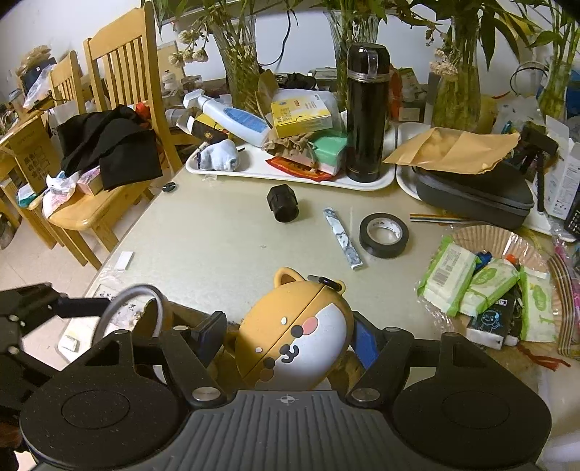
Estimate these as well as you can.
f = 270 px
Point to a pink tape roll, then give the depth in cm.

I can't answer that: there isn't a pink tape roll in the photo.

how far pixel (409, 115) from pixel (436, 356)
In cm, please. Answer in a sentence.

The real-world distance between pixel (409, 115) and pixel (436, 356) is approximately 82.4 cm.

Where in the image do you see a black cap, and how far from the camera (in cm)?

(282, 203), 39.4 cm

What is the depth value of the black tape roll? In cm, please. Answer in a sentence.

The black tape roll has a depth from the camera of 38.1 cm.

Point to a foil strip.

(342, 237)

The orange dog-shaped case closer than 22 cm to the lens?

Yes.

